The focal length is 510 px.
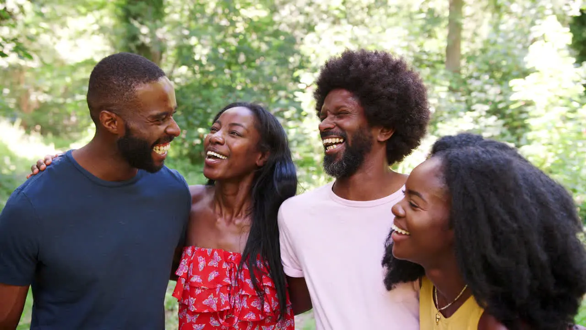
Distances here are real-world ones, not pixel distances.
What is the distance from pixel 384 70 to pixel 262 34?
234 inches

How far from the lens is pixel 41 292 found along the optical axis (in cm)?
236

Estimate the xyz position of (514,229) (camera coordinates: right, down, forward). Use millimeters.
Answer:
(700, 204, 1622)

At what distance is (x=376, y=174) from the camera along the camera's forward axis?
2684 mm

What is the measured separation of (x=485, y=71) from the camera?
907 centimetres

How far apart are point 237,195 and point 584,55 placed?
9.30 meters

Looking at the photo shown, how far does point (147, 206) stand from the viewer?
2615mm

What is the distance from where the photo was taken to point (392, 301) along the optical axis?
7.72ft

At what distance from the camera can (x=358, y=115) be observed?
2.73m

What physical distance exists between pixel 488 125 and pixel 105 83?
6251 millimetres

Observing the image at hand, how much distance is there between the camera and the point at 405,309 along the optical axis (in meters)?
2.35

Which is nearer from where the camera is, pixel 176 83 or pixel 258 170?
pixel 258 170

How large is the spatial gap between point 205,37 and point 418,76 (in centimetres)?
600

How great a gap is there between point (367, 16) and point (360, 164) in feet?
22.7

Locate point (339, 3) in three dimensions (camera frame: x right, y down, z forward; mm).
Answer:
(791, -2738, 8742)

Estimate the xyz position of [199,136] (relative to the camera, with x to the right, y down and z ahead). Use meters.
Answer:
(-1.48, -0.45, 8.15)

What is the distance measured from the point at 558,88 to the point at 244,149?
16.0ft

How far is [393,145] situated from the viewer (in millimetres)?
2887

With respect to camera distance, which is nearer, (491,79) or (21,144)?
(491,79)

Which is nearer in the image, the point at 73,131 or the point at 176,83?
the point at 176,83

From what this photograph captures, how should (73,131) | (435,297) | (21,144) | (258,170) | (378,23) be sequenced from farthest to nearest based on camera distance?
1. (73,131)
2. (21,144)
3. (378,23)
4. (258,170)
5. (435,297)

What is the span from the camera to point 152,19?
9453mm

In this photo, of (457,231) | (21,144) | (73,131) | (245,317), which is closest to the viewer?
(457,231)
